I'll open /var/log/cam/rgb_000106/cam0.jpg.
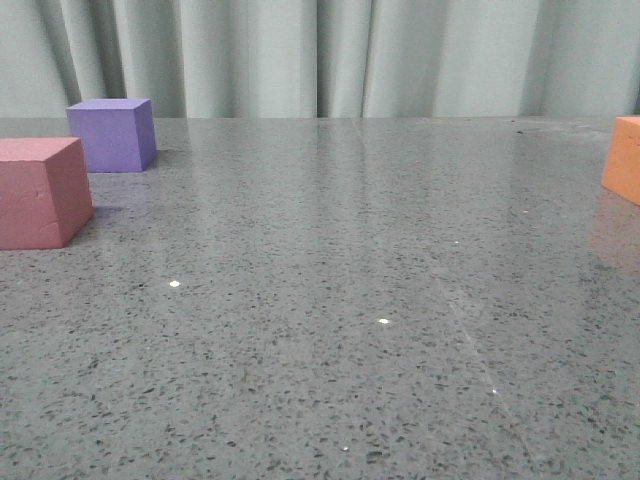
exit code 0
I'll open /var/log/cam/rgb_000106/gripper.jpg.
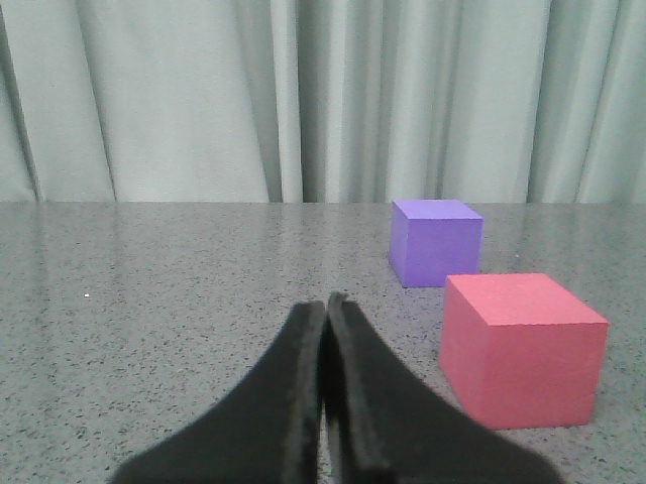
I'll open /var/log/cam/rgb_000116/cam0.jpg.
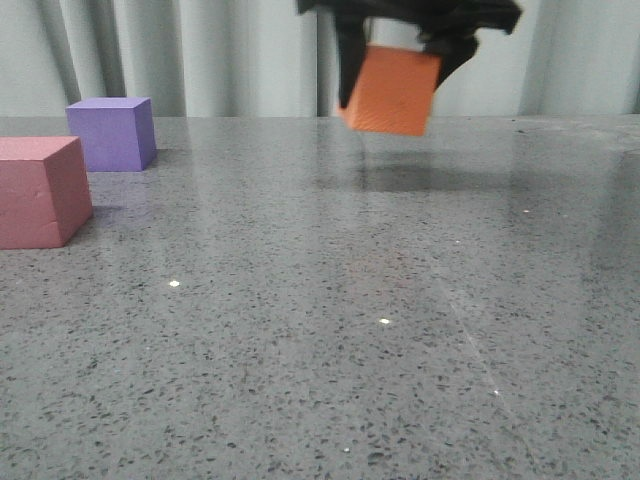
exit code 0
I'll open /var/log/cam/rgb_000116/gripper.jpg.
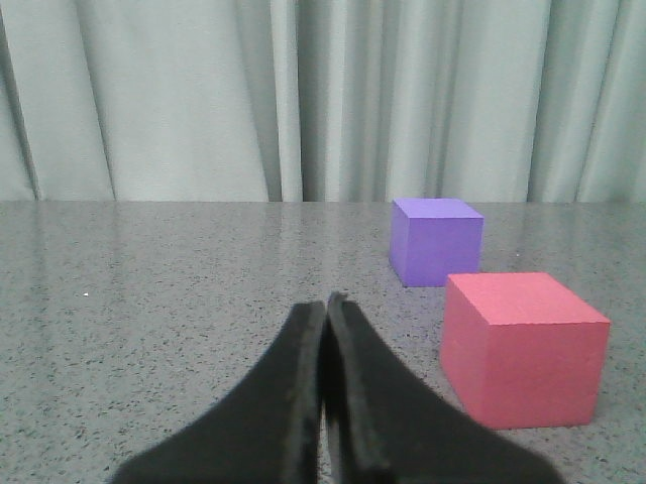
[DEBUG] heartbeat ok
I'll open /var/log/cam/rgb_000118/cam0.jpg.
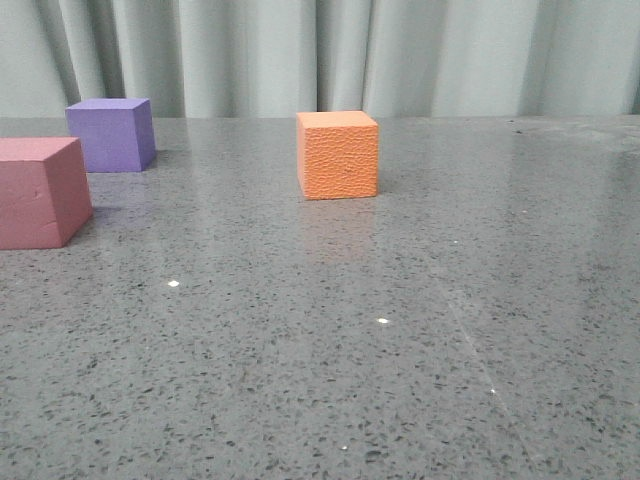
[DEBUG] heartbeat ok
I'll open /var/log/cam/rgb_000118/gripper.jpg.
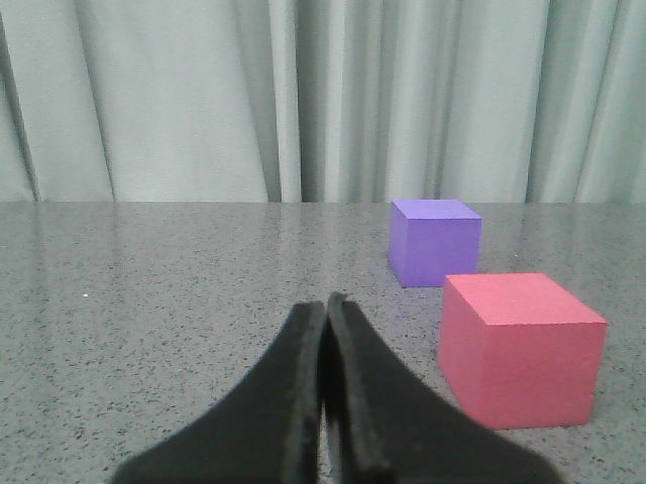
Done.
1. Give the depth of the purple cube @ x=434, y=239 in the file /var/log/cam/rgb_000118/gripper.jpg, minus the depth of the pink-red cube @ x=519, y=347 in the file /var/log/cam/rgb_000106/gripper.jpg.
6.4 inches
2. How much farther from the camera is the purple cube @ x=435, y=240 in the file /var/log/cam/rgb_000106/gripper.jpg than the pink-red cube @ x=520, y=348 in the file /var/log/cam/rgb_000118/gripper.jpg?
6.4 inches
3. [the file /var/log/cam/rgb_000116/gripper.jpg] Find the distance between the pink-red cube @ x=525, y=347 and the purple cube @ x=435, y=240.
6.6 inches
